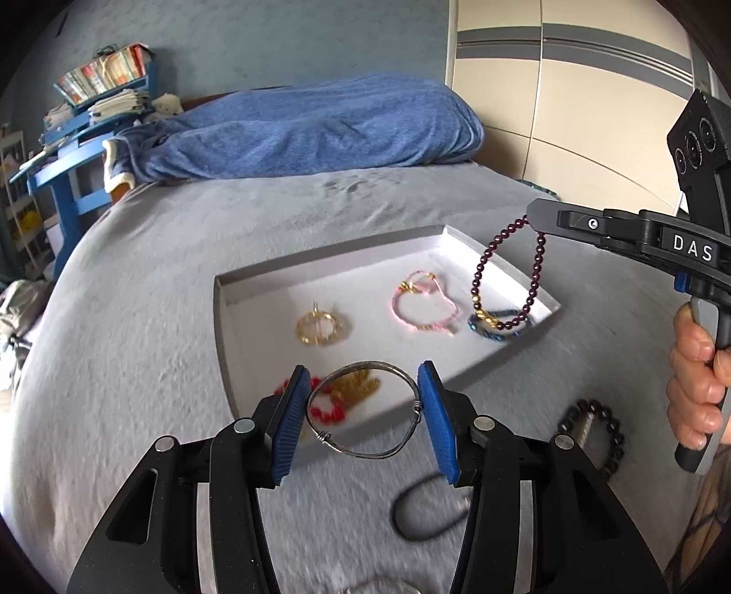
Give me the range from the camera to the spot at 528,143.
about 118.9 cm

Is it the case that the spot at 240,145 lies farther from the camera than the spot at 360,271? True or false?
true

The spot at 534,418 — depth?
about 17.5 cm

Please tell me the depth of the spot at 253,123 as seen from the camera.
about 76.1 cm

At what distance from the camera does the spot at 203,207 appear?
about 51.2 cm

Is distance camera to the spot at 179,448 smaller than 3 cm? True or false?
false

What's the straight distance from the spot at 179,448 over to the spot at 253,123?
about 100.8 cm

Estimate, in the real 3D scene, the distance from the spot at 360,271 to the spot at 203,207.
about 43.1 cm

